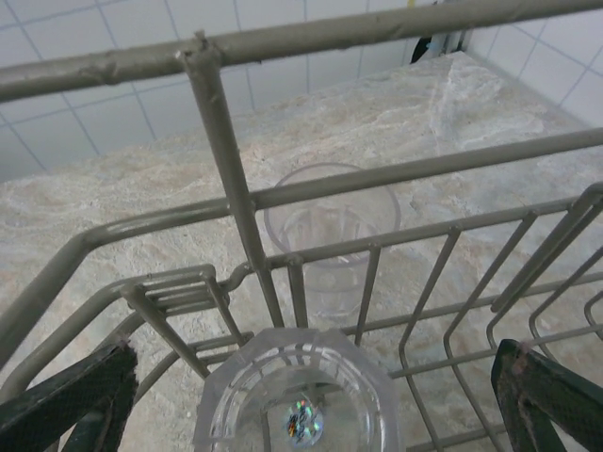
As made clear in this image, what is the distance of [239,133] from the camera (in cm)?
41.8

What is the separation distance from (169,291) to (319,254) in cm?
5.1

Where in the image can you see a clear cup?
(284, 372)

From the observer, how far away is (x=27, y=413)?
6.1 centimetres

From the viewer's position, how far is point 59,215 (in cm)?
35.1

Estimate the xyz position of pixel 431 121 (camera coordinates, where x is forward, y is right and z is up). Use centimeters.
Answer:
(42.2, 14.6, 12.0)

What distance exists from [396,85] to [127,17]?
31.4 cm

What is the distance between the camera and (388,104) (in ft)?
1.460

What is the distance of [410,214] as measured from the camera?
339mm

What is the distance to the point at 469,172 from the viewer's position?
1.208 feet

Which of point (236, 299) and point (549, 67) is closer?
point (236, 299)

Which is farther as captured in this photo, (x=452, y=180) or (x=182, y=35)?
(x=182, y=35)

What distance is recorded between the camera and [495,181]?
14.23 inches

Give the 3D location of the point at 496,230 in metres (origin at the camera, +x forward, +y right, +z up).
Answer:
(0.325, 0.169, -0.003)

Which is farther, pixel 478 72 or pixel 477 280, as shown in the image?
pixel 478 72

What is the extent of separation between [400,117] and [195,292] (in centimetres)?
37.2

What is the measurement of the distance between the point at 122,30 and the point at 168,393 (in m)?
0.352

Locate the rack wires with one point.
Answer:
[217, 131]

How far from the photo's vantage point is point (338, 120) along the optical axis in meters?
0.428
